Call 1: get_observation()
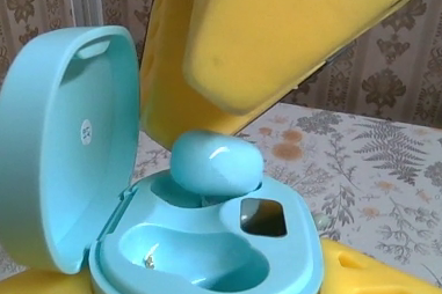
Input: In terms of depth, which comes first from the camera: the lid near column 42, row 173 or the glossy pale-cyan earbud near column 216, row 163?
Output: lid
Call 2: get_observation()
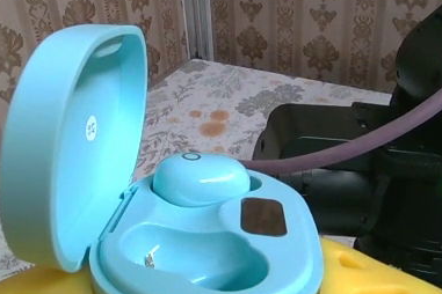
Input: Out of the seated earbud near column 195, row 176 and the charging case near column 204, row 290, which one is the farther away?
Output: seated earbud
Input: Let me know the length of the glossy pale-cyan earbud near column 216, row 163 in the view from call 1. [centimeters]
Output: 2.0
